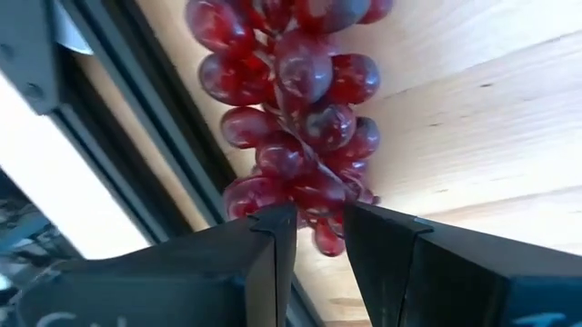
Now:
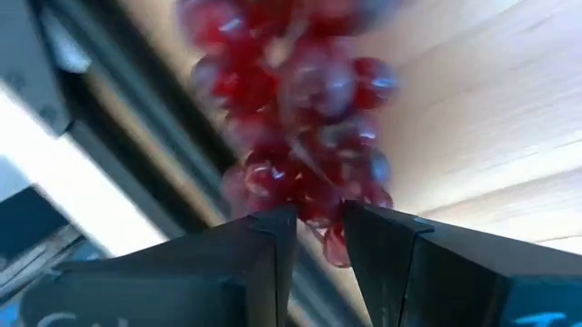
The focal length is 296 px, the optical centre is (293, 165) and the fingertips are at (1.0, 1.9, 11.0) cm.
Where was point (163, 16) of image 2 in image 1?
[174, 16]
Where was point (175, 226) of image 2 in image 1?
[161, 226]
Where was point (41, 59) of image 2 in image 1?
[42, 36]
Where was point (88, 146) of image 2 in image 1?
[74, 131]
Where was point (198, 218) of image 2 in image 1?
[184, 219]
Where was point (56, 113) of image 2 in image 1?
[46, 93]
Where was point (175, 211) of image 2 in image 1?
[160, 210]
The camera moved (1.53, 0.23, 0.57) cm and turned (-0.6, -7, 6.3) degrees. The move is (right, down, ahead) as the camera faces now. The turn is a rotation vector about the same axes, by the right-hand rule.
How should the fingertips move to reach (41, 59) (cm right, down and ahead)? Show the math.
Match in image 1: (42, 36)
Lens distortion: small
Without the rotation = (42, 36) rotated by (0.6, 7, -6.3) degrees = (87, 68)
Parallax in x = 87 - 41 = 46 px
Pixels from centre = 87 - 293 = -206 px
Depth = (focal length * move right - pixels from centre * move ahead) / parallax = (296 * 1.53 - (-206) * 0.57) / 46 = (452.88 - (-117.42)) / 46 = 570.3 / 46 = 12.4 cm
Right of the camera ≈ -10.7 cm
Down from the camera ≈ -4.5 cm
From the fingertips = (right, down, depth) - fingertips = (-10.7, -4.5, 12.4) - (1.0, 1.9, 11.0) = (-11.7, -6.4, 1.4) cm
Between the fingers? no
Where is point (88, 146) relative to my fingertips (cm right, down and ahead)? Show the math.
Match in image 1: (74, 131)
Lens distortion: small
Without the rotation = (74, 131) rotated by (0.6, 7, -6.3) degrees = (123, 151)
Parallax in x = 123 - 88 = 35 px
Pixels from centre = 123 - 293 = -170 px
Depth = (focal length * move right - pixels from centre * move ahead) / parallax = (296 * 1.53 - (-170) * 0.57) / 35 = (452.88 - (-96.9)) / 35 = 549.78 / 35 = 15.7 cm
Right of the camera = (x - centre x) * depth / focal length = (88 - 293) * 15.7 / 296 = -10.9 cm
Down from the camera = (y - centre y) * depth / focal length = (146 - 165) * 15.7 / 296 = -1.0 cm
From the fingertips = (right, down, depth) - fingertips = (-10.9, -1.0, 15.7) - (1.0, 1.9, 11.0) = (-11.9, -2.9, 4.7) cm
Between the fingers? no
